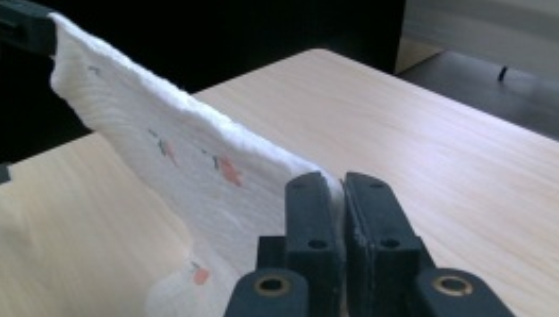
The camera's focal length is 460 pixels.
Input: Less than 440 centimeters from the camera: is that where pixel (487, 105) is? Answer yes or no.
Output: yes
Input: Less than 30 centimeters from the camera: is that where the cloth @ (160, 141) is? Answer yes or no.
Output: yes
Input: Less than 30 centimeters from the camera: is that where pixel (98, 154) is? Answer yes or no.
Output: no
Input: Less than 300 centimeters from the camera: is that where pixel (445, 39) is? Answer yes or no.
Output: yes
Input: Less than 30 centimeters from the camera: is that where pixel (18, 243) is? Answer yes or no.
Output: no
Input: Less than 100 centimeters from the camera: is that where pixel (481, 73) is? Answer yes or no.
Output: no
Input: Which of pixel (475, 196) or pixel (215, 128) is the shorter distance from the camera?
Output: pixel (215, 128)
